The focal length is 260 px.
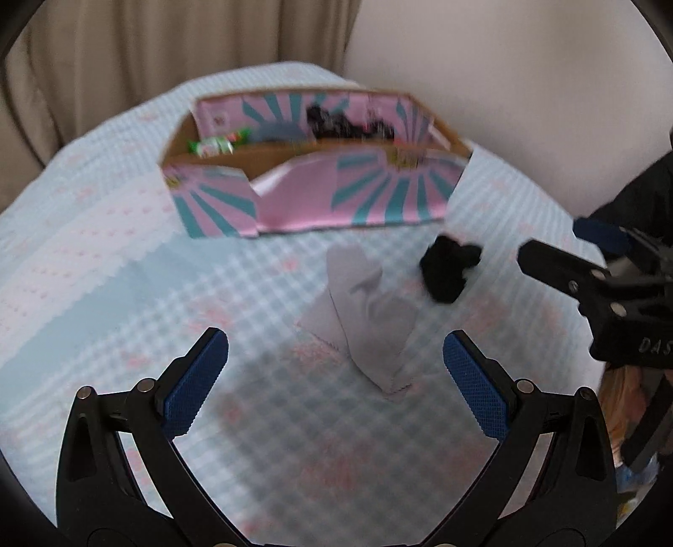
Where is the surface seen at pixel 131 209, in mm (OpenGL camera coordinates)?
(-283, 68, -271)

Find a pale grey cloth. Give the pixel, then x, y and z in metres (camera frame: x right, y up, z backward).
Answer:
(370, 320), at (0.028, -0.053, -0.217)

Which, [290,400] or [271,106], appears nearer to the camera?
[290,400]

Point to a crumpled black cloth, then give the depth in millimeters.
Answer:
[448,269], 230 millimeters

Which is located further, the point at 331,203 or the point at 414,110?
the point at 414,110

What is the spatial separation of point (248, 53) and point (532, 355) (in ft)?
3.28

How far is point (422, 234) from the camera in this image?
11.39 inches

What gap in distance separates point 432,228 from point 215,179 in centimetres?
24.1

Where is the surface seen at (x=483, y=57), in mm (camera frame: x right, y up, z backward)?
(386, 530, -447)

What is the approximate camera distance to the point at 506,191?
0.38 m

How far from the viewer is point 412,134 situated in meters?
0.34

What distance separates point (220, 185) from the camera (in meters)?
0.20

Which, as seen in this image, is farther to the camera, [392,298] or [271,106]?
[271,106]

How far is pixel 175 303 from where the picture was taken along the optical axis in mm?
208

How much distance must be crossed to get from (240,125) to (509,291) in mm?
401

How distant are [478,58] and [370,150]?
611 millimetres

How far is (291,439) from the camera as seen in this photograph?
153mm

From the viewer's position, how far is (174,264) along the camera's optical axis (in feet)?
0.77

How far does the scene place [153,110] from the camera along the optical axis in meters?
0.40
